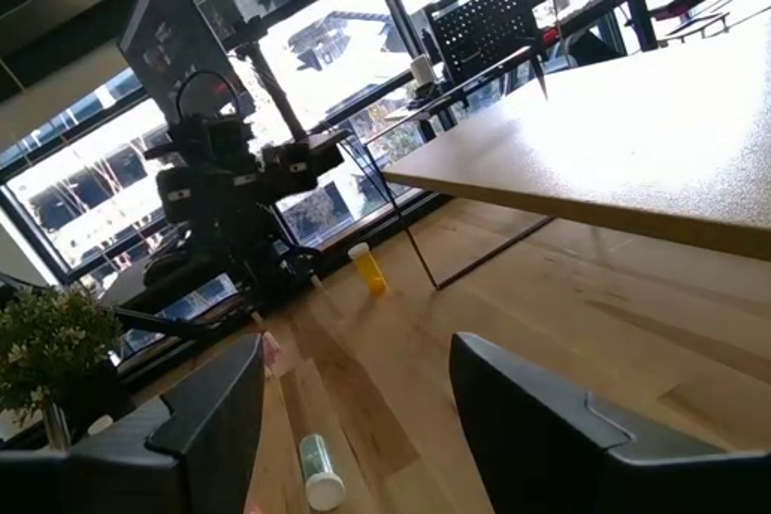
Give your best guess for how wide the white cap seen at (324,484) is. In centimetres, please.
2.6 cm
